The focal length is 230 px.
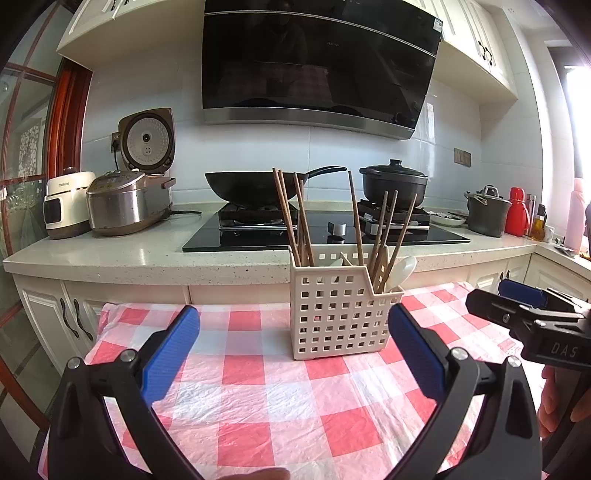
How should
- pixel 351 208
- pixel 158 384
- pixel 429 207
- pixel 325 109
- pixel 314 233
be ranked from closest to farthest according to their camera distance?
1. pixel 158 384
2. pixel 314 233
3. pixel 325 109
4. pixel 351 208
5. pixel 429 207

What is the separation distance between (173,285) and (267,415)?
302mm

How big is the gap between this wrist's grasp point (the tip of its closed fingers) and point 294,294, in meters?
0.13

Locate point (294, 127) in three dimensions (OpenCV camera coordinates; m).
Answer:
(0.001, -0.489, 0.883)

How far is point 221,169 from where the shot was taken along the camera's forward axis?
2.918 ft

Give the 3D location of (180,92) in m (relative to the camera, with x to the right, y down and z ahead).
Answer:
(-0.497, -0.656, 0.739)

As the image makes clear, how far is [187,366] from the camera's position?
0.26 metres

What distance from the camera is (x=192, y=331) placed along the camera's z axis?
103mm

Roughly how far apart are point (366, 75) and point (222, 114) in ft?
1.87

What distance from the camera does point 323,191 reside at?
0.99m

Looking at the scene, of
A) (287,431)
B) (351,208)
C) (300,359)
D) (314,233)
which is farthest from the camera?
(351,208)

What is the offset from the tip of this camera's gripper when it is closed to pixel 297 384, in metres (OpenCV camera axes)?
(0.004, 0.145, 0.119)

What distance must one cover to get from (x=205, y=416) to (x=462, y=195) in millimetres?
1583

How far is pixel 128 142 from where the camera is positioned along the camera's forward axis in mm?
673

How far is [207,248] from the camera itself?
444 millimetres

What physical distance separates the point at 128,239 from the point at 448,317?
808 mm

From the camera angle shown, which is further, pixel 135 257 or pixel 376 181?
pixel 376 181

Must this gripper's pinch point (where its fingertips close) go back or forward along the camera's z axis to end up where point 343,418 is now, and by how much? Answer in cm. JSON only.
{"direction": "forward", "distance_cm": 6.6}

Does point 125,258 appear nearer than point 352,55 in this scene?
Yes

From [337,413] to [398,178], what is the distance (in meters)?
0.63

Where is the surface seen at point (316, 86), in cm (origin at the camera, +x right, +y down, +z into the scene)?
(8.1, -57.7, 69.8)

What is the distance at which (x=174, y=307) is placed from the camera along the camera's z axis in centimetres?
39.7

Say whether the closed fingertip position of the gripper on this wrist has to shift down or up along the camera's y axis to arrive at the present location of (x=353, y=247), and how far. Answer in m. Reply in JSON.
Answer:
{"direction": "up", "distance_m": 0.028}

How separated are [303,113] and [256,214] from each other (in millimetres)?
477

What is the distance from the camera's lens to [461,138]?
101.7cm

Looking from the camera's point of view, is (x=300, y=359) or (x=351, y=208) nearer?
(x=300, y=359)

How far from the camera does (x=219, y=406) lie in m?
0.21
